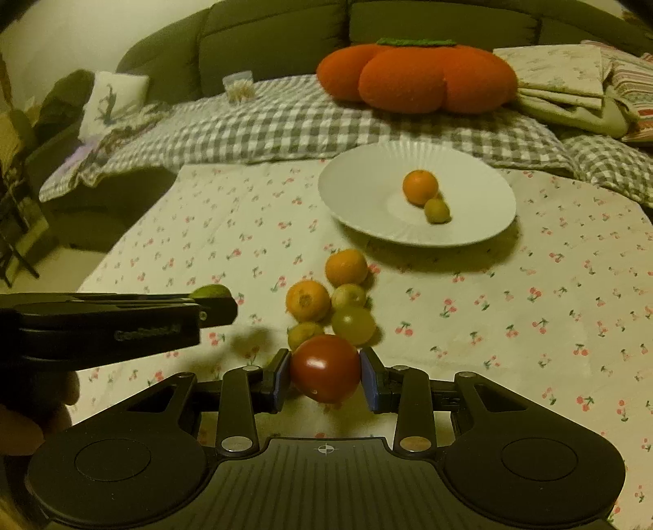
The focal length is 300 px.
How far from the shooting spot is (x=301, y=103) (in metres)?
0.480

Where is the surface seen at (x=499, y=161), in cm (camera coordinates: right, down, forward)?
(24.2, -17.0, 35.5)

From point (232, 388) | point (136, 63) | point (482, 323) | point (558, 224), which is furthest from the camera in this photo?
point (136, 63)

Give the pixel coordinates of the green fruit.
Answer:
(210, 291)

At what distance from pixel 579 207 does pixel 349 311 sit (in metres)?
0.350

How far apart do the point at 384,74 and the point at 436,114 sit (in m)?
0.111

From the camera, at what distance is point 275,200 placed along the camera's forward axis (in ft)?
1.260

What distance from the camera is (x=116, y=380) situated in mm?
225

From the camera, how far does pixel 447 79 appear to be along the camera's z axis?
0.338 m

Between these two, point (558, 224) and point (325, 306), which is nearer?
point (325, 306)

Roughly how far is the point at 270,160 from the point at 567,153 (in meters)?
0.491

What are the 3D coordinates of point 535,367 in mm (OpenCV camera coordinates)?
(153, 63, 181)

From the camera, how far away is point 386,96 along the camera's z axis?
368mm

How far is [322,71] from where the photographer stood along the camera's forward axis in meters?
0.423

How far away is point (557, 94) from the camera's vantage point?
37.9 cm

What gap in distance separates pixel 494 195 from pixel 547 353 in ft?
0.598

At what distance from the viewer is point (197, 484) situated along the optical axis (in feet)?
0.139

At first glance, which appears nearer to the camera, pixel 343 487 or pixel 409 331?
pixel 343 487

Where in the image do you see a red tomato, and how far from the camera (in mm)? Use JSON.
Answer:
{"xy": [326, 369], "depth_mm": 123}
